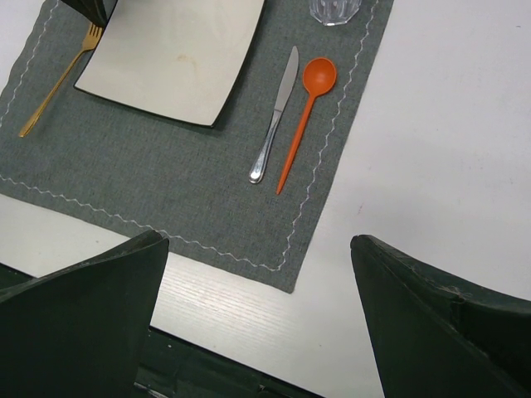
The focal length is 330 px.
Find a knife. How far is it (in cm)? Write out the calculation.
Location: (292, 68)
Edge pixels: (253, 183), (298, 52)
Apparent size = sqrt((298 - 253)**2 + (183 - 52)**2) = 139 px
Real size ~ 18.0 cm
Distance from the camera = focal length * real size / apparent size = 330 * 18.0 / 139 = 42.7 cm
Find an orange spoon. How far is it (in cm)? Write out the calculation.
Location: (319, 76)
Edge pixels: (281, 192), (325, 58)
Apparent size = sqrt((325 - 281)**2 + (192 - 58)**2) = 141 px
Real size ~ 17.3 cm
Distance from the camera = focal length * real size / apparent size = 330 * 17.3 / 141 = 40.5 cm
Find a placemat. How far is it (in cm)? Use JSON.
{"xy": [119, 167], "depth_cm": 42.9}
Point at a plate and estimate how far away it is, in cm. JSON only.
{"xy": [168, 57], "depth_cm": 43.6}
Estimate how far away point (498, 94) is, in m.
0.375
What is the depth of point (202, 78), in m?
0.422
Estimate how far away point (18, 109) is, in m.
0.465
